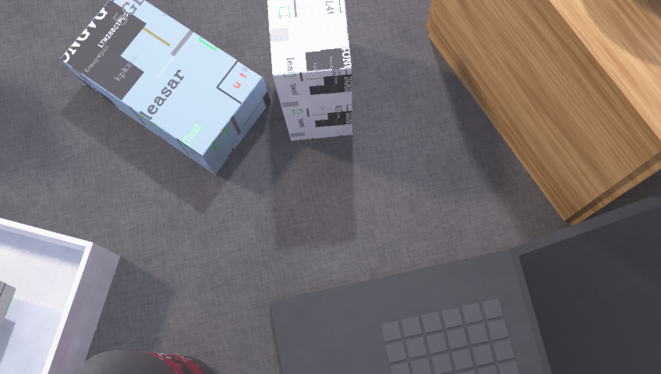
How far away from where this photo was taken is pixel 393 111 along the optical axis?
28.66 inches

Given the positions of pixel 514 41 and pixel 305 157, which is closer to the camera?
pixel 514 41

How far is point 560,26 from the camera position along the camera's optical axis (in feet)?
1.640

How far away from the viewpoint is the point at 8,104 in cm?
74.4

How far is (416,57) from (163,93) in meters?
0.257

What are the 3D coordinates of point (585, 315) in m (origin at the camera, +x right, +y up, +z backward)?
(0.213, -0.108, -0.605)

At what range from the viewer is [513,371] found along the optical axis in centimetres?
64.9

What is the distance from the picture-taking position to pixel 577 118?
0.552 meters

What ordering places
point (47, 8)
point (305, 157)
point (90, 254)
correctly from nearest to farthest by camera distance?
point (90, 254) → point (305, 157) → point (47, 8)

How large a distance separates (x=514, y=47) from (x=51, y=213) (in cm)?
46.4

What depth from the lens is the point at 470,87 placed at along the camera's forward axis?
28.34 inches

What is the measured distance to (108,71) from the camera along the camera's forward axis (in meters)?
0.680

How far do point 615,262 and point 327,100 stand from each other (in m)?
0.270

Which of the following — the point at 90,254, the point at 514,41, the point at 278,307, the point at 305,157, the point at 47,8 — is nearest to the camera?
the point at 514,41

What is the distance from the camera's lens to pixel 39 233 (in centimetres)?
63.2

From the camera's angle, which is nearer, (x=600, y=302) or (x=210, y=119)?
(x=600, y=302)

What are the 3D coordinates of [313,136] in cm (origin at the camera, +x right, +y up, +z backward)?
(-1.7, 5.0, -71.7)

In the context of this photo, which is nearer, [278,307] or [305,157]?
[278,307]

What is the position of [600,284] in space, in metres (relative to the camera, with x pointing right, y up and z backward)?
(0.220, -0.080, -0.591)

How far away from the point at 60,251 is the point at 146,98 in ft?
0.566

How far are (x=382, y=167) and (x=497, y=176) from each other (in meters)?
0.113

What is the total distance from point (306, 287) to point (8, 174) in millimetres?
321

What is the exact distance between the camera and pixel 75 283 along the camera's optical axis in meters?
0.620
